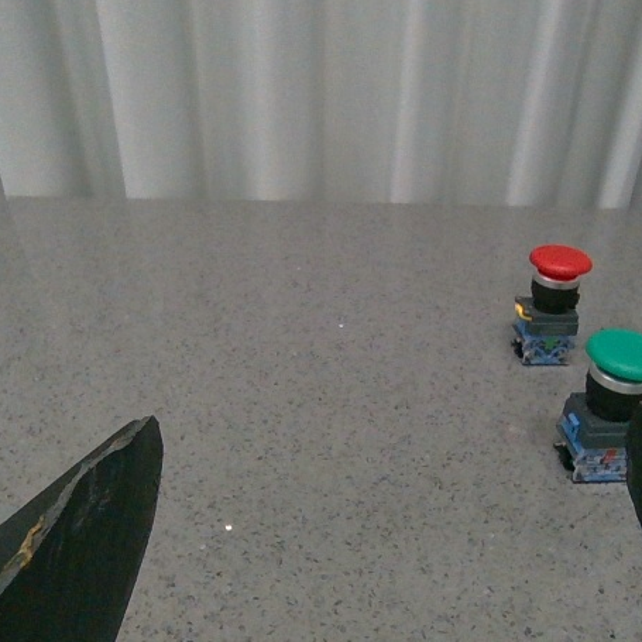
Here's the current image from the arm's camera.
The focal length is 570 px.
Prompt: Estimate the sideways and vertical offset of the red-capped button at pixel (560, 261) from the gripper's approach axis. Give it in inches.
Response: 5.3 right / 3.3 down

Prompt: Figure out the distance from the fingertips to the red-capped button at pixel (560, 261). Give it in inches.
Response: 11.5

